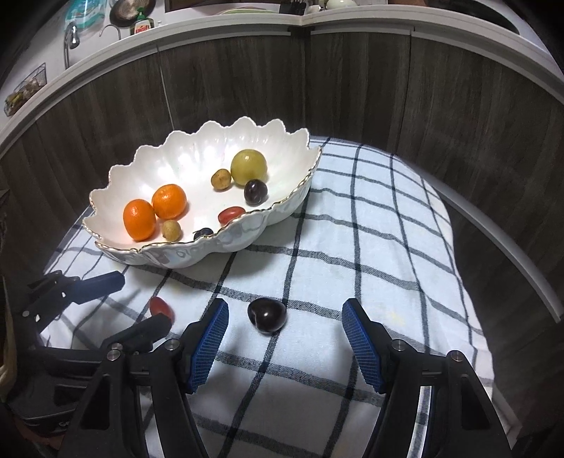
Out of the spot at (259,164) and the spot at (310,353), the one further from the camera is the spot at (259,164).
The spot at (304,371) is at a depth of 5.0 inches.
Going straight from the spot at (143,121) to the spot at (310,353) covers 24.6 inches.
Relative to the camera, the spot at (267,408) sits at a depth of 4.3 inches.
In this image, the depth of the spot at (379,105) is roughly 16.2 inches.
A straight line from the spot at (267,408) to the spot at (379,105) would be 22.8 inches long.
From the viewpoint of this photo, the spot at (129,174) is 9.7 inches away.
